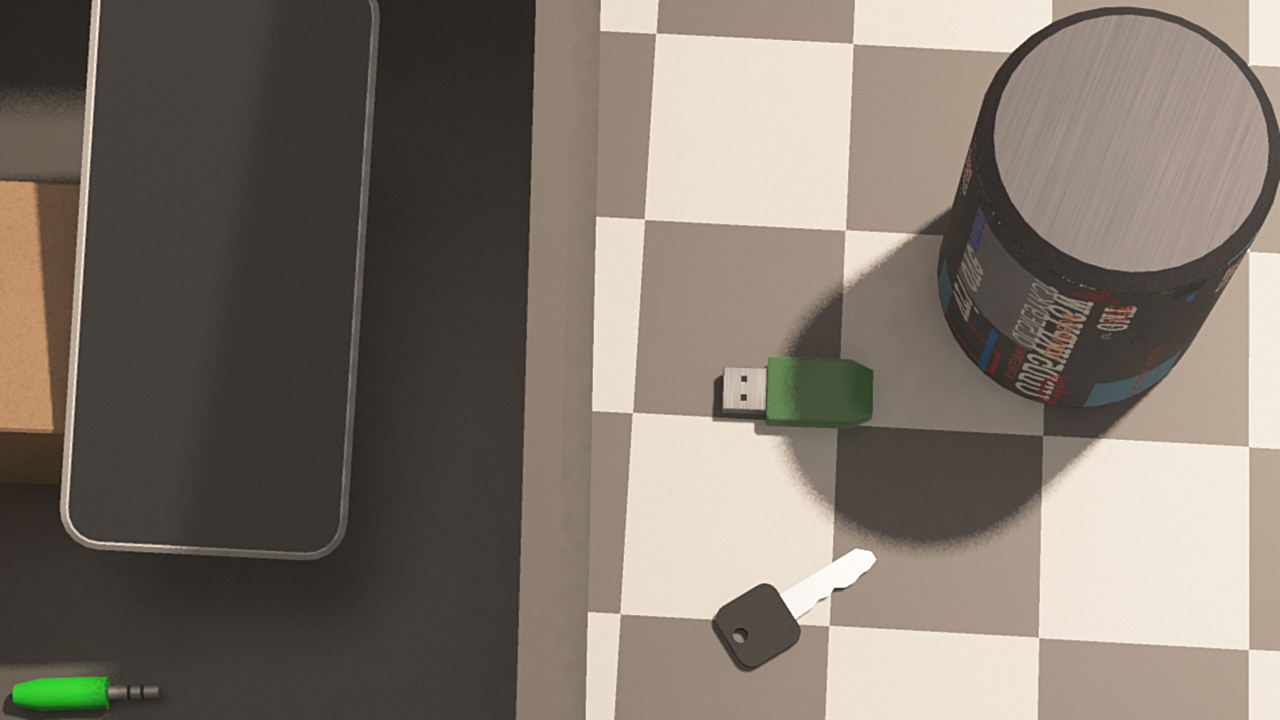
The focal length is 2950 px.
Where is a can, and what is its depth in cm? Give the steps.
Position in the image: (1105, 204)
Opposite edges: (971, 141), (1233, 272)
Apparent size = √((1233 − 971)² + (272 − 141)²) = 293 px
Physical size ≈ 7.0 cm
Distance = focal length × physical size / apparent size = 2950 × 7.0 / 293 = 70.5 cm
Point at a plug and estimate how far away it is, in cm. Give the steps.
Position in the image: (77, 693)
Opposite edges: (13, 695), (161, 691)
Apparent size = √((161 − 13)² + (695 − 691)²) = 148 px
Physical size ≈ 3.9 cm
Distance = focal length × physical size / apparent size = 2950 × 3.9 / 148 = 77.7 cm
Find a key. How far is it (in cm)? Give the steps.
Position in the image: (782, 611)
Opposite edges: (728, 643), (873, 556)
Apparent size = √((873 − 728)² + (643 − 556)²) = 169 px
Physical size ≈ 4.6 cm
Distance = focal length × physical size / apparent size = 2950 × 4.6 / 169 = 80.3 cm
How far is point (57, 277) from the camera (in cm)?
75.4
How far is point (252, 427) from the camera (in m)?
0.742
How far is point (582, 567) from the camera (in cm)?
72.9
